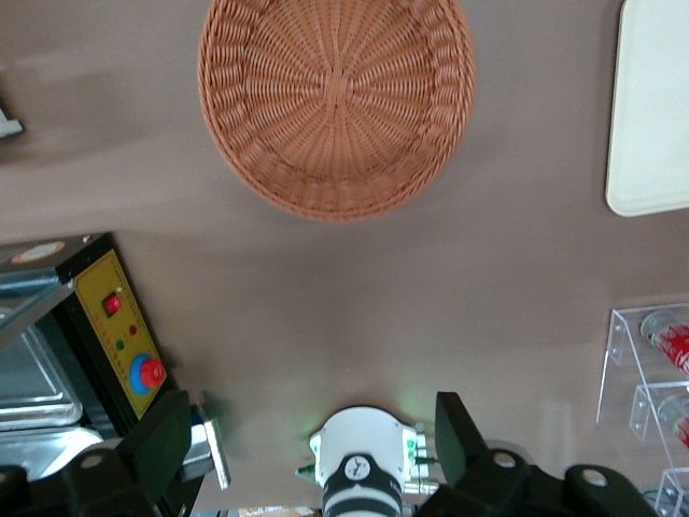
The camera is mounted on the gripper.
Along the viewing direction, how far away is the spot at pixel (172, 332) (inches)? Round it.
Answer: 26
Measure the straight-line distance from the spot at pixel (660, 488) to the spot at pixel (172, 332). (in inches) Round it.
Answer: 36
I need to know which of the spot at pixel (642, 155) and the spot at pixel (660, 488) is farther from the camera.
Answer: spot at pixel (660, 488)
